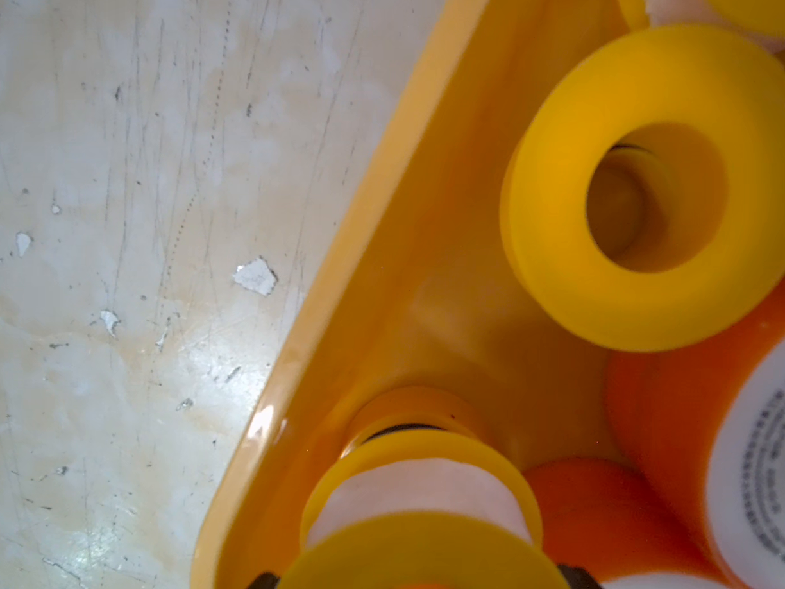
the yellow roll at (685, 94) width (millimeters) = 59
depth at the yellow roll at (685, 94) (millimeters) = 85
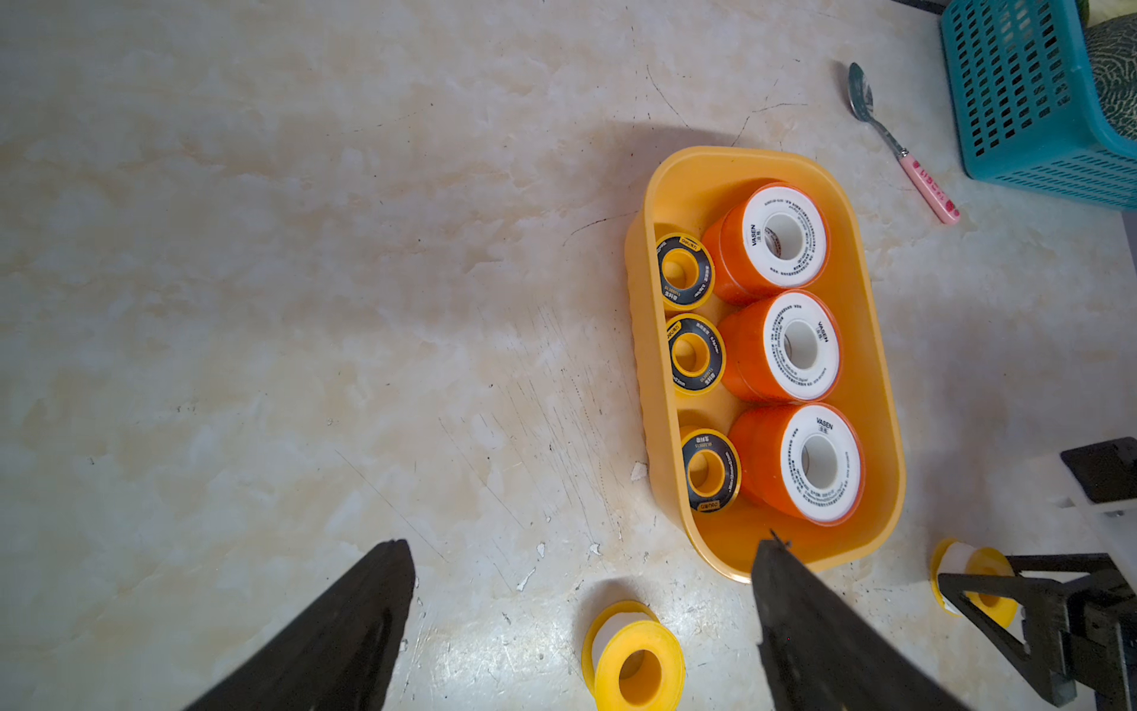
the orange sealing tape roll at (795, 442) width (millimeters) = 77
depth at the spoon (millimeters) = 381
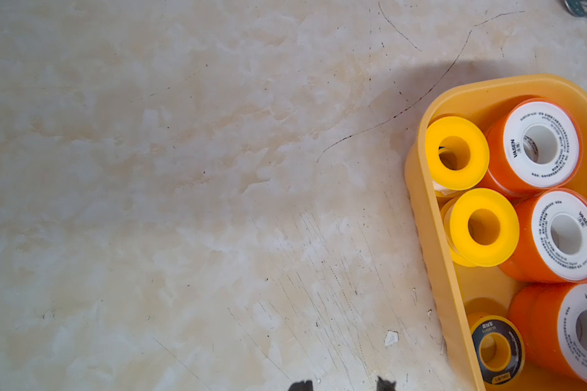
the orange roll at (534, 141) width (millimeters) = 75
depth at the orange roll at (534, 141) (millimeters) = 257
